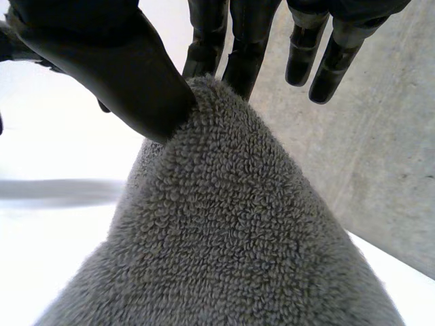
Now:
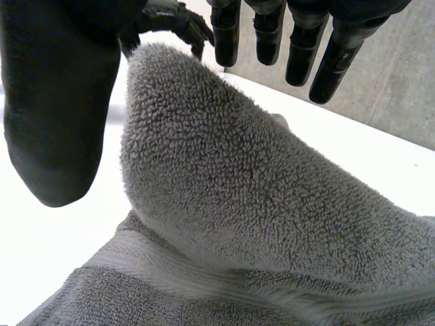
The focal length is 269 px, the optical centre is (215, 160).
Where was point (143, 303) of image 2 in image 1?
out of view
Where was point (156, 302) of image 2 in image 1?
out of view
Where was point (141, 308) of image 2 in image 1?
out of view
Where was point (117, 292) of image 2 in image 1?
out of view
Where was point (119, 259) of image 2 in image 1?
out of view
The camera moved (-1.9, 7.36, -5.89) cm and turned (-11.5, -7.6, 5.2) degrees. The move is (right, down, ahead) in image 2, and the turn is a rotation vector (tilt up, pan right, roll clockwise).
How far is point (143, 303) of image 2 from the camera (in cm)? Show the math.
In image 1: out of view, so can't triangulate
Depth ≈ 16.7 cm
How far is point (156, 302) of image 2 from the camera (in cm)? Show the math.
In image 1: out of view, so can't triangulate
Depth ≈ 16.9 cm
